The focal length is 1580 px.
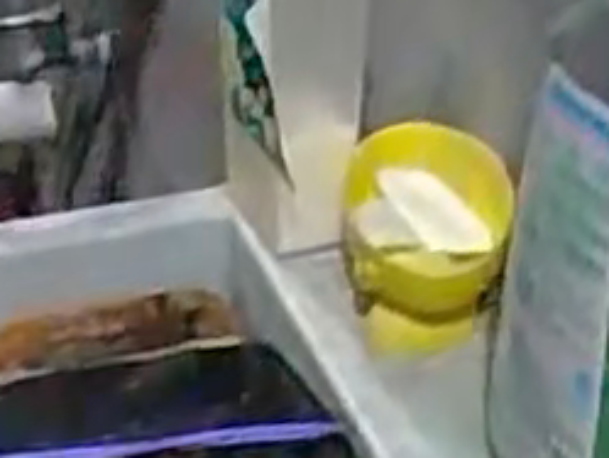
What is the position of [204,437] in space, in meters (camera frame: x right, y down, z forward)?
(-0.039, 0.081, 0.616)

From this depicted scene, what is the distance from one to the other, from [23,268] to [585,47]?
324 mm

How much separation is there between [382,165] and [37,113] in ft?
3.36

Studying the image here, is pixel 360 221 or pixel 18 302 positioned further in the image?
pixel 18 302

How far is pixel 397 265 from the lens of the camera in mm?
628

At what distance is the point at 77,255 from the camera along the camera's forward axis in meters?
0.72

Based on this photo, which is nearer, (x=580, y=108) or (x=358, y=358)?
(x=580, y=108)

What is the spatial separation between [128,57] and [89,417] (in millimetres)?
787

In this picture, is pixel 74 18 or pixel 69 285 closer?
pixel 69 285

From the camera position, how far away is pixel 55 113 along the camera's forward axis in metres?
1.62

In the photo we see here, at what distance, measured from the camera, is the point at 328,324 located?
65.7 centimetres

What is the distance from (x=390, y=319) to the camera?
64.4 centimetres

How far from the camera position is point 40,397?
0.69 m

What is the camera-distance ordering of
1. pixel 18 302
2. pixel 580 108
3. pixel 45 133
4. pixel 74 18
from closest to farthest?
pixel 580 108 → pixel 18 302 → pixel 74 18 → pixel 45 133

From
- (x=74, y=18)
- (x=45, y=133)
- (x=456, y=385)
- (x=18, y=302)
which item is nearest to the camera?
(x=456, y=385)

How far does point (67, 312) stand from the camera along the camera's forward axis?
2.374 feet

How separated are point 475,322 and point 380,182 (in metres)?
0.10

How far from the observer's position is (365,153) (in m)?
0.69

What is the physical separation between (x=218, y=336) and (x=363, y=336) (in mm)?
64

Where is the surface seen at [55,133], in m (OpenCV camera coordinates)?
(-0.265, -0.101, 1.672)

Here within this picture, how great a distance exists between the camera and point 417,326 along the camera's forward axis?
0.64 metres

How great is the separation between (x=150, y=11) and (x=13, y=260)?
0.64 m

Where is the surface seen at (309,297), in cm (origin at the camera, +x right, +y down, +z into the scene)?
(0.2, 2.9, 66.5)
